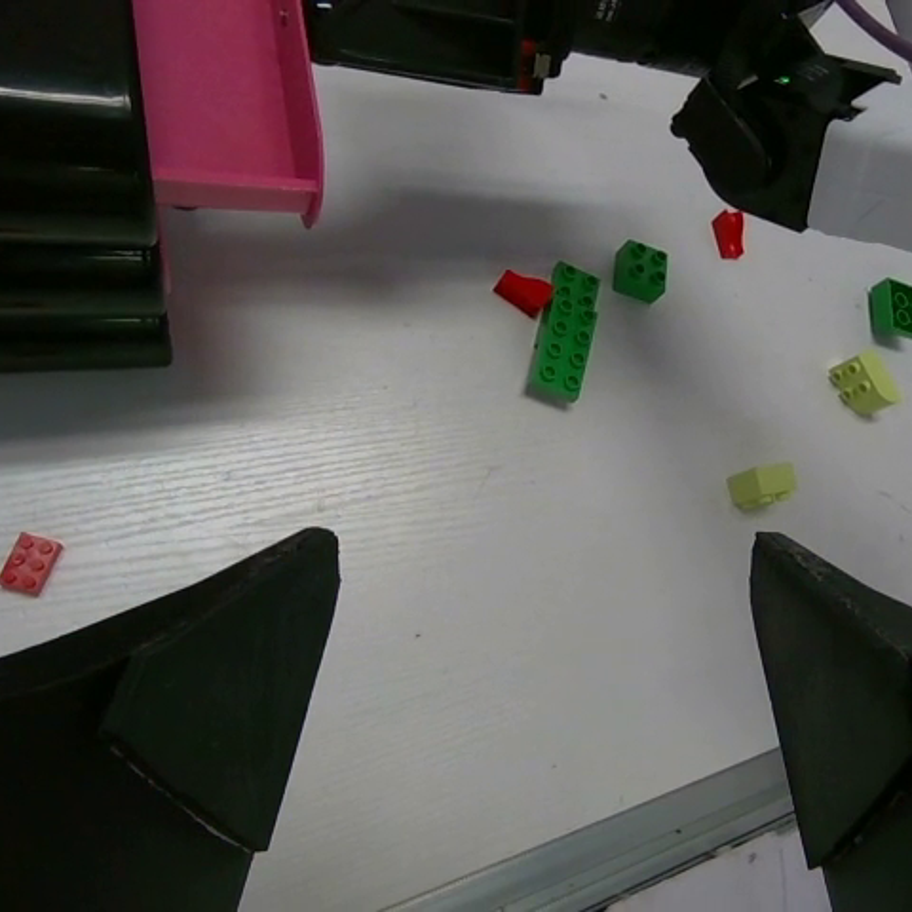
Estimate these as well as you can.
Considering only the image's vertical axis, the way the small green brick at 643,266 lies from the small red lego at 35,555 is up.
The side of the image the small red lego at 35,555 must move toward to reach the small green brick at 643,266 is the right.
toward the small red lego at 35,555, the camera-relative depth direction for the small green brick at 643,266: closer
